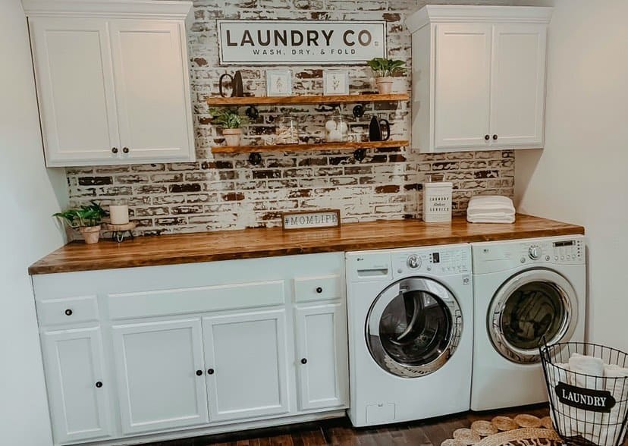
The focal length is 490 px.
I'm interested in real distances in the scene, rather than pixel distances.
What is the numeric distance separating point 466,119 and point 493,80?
28cm

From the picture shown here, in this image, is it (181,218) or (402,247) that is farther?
(181,218)

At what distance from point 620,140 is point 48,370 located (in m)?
3.06

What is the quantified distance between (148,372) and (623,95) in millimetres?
2763

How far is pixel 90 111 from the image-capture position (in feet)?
8.48

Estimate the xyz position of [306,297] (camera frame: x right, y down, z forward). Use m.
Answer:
(-0.04, 0.39, 2.52)

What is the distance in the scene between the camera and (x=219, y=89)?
116 inches

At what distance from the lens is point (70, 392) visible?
2412 mm

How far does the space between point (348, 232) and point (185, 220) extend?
1.02 m

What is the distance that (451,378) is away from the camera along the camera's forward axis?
8.68 ft

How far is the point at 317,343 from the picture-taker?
2576mm

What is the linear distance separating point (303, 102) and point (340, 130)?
29 cm

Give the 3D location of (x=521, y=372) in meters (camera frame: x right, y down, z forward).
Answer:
(1.15, 0.83, 2.71)

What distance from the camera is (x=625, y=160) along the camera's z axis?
2439mm

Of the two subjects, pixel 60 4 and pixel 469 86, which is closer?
pixel 60 4

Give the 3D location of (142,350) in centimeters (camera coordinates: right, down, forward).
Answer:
(-86, 64, 244)

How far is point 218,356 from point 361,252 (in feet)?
2.97

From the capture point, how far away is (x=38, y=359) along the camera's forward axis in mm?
2318

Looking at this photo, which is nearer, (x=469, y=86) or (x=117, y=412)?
(x=117, y=412)

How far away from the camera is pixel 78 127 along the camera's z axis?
2.59m

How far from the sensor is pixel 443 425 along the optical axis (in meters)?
2.64
